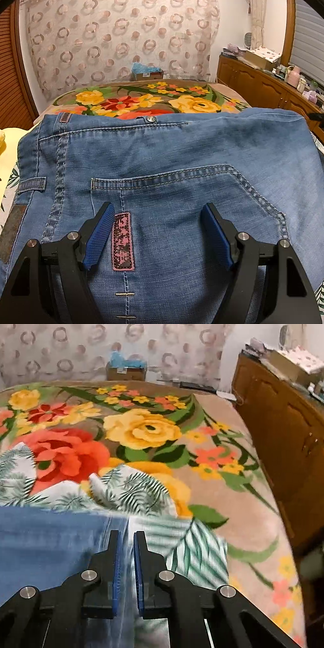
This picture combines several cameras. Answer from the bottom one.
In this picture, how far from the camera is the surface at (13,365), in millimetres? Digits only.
1295
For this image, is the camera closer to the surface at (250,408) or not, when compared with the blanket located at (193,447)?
no
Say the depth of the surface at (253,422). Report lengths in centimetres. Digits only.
145.6
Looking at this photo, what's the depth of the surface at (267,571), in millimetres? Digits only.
366
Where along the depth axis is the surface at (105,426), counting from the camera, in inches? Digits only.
25.2
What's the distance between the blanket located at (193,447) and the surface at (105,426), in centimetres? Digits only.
29.1
